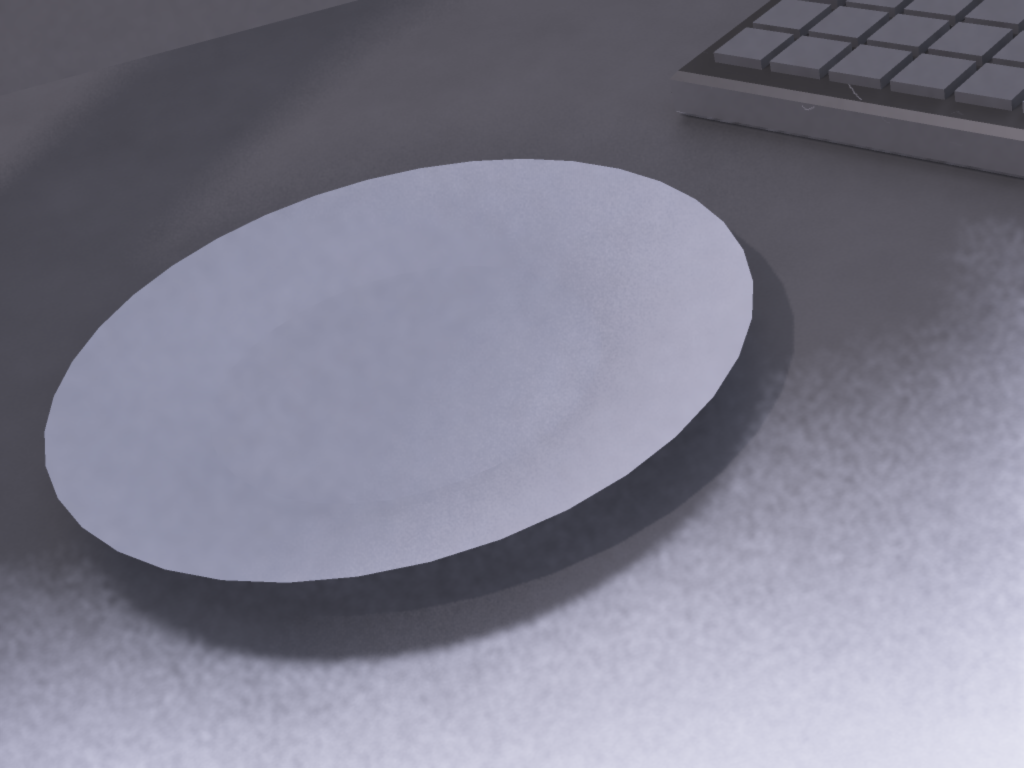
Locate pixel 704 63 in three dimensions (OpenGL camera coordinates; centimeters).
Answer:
(5.4, 9.0, -53.4)

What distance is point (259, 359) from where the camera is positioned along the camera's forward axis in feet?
1.557

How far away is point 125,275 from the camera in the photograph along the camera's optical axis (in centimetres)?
53.5

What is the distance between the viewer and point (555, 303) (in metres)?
0.466

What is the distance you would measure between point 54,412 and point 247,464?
53 millimetres

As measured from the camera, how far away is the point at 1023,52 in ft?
1.616

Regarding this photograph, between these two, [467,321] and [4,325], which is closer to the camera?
[467,321]

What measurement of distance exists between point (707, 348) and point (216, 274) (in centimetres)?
14.5

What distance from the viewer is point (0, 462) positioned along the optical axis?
0.469 m

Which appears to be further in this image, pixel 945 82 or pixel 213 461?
pixel 945 82

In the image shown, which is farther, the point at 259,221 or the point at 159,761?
the point at 259,221

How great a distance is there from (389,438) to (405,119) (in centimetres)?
17.2

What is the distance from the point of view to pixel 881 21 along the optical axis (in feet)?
1.729

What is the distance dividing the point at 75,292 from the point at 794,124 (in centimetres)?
20.4

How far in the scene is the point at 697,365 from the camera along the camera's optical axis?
0.416m

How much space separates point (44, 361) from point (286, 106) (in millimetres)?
140

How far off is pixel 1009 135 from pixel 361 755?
0.228 m

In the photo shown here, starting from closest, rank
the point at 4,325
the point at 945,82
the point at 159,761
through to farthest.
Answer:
the point at 159,761, the point at 945,82, the point at 4,325

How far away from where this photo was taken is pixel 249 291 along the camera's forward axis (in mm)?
492

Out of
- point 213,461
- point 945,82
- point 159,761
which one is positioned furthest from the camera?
point 945,82

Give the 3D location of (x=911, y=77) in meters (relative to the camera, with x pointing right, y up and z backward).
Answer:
(0.104, 0.080, -0.495)

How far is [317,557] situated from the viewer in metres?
0.389

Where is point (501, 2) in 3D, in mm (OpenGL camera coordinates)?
(-4, 127, -636)
